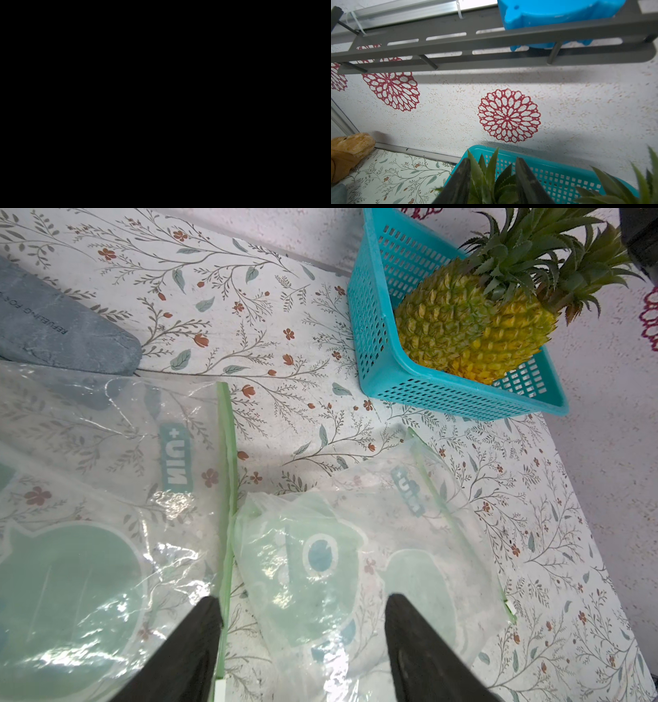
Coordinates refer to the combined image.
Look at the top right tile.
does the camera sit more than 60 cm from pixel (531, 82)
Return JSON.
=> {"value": false}
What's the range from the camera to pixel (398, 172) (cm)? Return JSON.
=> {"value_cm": 40.1}
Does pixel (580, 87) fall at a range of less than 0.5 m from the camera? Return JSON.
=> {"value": true}
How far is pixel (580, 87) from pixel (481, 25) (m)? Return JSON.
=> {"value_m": 0.219}
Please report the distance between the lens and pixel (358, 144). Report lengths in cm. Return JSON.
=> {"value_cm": 40.4}
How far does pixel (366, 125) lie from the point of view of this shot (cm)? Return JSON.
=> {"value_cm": 51.3}
